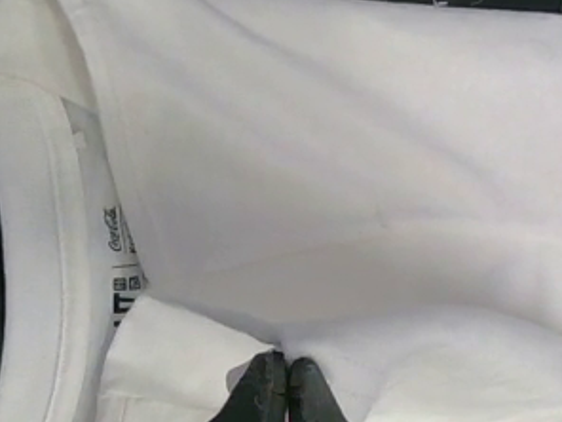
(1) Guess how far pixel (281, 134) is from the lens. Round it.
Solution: 30 cm.
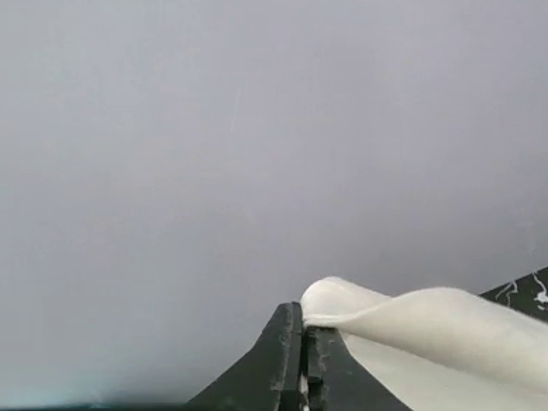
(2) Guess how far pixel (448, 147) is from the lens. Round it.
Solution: 31 cm.
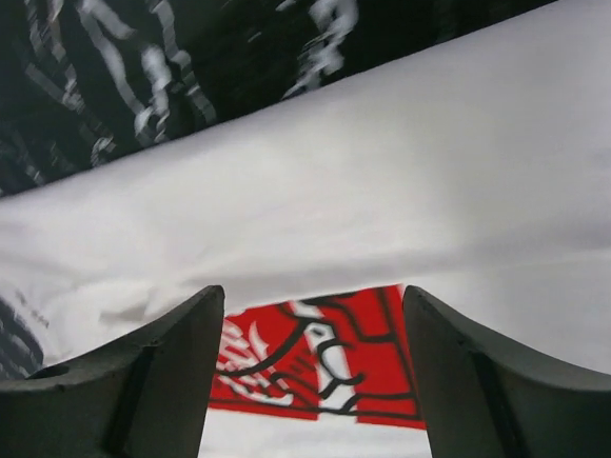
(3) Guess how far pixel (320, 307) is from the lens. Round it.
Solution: 28 cm.
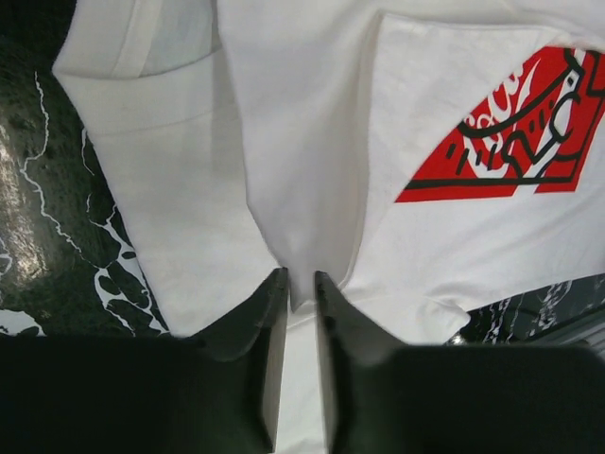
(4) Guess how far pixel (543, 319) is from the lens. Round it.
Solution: 45 cm.
